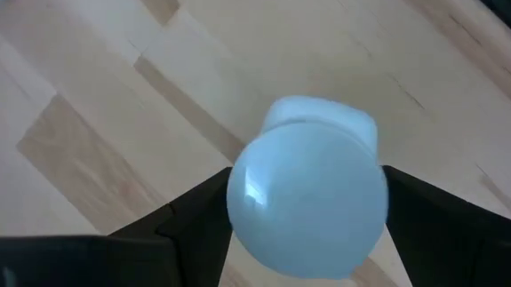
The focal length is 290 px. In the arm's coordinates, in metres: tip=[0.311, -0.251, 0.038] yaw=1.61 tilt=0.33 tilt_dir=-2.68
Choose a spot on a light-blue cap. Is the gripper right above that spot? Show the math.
Light-blue cap: at (309, 199)
Spot straight below the gripper: (306, 180)
Error right in the picture ≈ 0.002 m
Error up in the picture ≈ 0.004 m
Picture right, in the arm's axes = (cos(yaw), sin(yaw)) = (cos(1.61), sin(1.61)) = (-0.039, 0.999)
Picture up, in the arm's axes = (-sin(yaw), cos(yaw)) = (-0.999, -0.039)
Move = error right * picture right + error up * picture up = 0.002 * (-0.039, 0.999) + 0.004 * (-0.999, -0.039) = (-0.004, 0.002) m
New position = tip + move = (0.311, -0.251) + (-0.004, 0.002) = (0.307, -0.249) m
Length of the move = sqrt((-0.004)^2 + 0.002^2) = 0.004 m
Lined up (within 0.02 m)? 0.004 < 0.02, so yes
